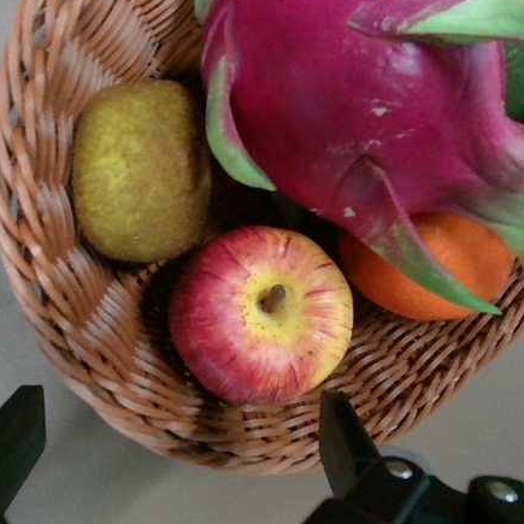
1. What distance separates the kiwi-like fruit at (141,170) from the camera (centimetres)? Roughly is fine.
16
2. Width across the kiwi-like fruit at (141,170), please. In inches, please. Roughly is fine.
2
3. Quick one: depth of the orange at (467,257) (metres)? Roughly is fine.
0.19
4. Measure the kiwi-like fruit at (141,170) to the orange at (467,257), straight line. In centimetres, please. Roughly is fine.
14
